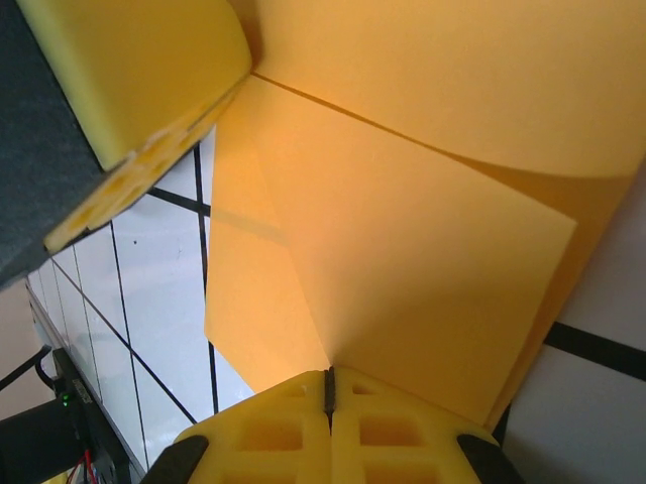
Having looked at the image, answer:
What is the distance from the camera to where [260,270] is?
111 mm

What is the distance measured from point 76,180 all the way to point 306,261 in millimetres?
50

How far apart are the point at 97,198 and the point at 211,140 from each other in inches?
1.89

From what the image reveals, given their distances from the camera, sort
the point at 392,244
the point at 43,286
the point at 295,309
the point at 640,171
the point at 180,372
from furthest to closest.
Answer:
1. the point at 43,286
2. the point at 180,372
3. the point at 295,309
4. the point at 392,244
5. the point at 640,171

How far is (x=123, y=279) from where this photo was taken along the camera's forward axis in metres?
0.210

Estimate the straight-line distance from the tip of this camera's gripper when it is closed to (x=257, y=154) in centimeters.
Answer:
6.1

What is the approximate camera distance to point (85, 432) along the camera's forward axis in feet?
1.123

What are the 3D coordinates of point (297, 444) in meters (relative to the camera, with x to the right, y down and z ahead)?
(-0.005, 0.036, 0.071)

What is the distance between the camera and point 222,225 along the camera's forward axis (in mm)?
121

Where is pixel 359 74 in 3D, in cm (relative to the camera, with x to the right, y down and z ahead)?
(0.7, -3.2, 7.3)

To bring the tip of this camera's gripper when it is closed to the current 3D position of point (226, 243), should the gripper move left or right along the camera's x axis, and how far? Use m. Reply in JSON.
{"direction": "left", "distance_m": 0.031}

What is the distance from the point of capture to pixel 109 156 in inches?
2.60

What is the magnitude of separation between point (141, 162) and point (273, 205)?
3.3cm

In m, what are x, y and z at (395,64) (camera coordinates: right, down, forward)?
(0.012, -0.031, 0.067)

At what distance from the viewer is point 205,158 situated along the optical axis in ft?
0.397

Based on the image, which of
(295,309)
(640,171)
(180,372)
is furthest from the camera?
(180,372)

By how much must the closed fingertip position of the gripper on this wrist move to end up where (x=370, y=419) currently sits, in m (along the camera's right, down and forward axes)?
(0.006, -0.004, -0.023)

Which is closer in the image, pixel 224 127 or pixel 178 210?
pixel 224 127

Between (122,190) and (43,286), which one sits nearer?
(122,190)

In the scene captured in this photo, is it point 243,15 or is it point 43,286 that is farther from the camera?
point 43,286

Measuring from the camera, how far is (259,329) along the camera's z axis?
0.386 ft

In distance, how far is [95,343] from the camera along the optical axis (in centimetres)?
30.0

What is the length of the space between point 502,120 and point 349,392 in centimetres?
5.5

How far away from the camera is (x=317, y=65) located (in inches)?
3.12

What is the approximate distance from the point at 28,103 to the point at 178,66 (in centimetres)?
2.5

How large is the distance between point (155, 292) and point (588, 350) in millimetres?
166

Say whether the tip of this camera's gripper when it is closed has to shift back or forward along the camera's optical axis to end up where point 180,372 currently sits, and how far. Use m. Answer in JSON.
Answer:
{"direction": "forward", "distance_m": 0.083}
